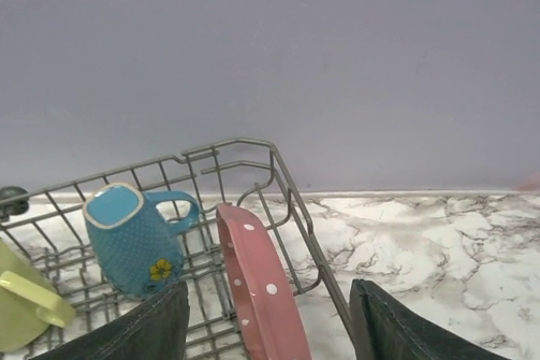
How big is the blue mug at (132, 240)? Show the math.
Actual span ~ 9.4 cm
Endpoints: (88, 234), (181, 247)
Span in the image = sqrt((181 - 88)**2 + (247 - 234)**2) = 94 px
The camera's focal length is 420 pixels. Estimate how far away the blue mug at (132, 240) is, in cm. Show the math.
Depth = focal length * actual span / span in the image = 420 * 9.4 / 94 = 42.0 cm
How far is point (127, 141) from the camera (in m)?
0.47
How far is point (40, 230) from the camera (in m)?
0.46
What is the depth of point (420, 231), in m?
0.50
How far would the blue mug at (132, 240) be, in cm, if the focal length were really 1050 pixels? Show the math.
Depth = focal length * actual span / span in the image = 1050 * 9.4 / 94 = 105.0 cm
